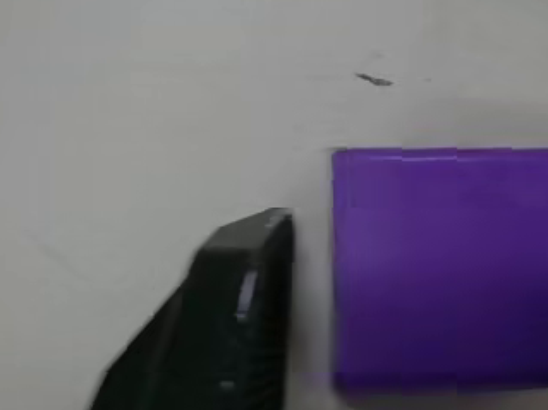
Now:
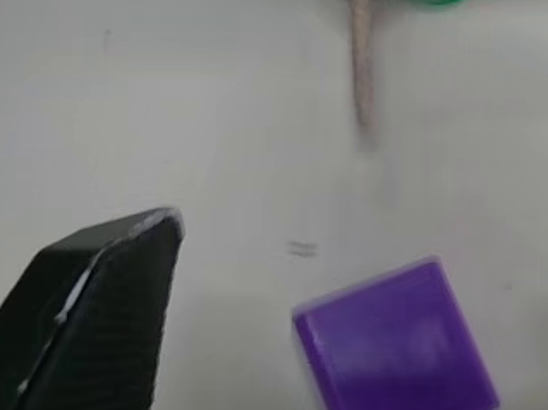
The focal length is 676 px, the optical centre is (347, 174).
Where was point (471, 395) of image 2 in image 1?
moved
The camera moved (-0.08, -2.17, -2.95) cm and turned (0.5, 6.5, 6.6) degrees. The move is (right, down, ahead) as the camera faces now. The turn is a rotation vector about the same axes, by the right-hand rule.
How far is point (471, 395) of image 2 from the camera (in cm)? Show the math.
In image 1: it moved, so can't triangulate
Estimated depth ≈ 10.3 cm
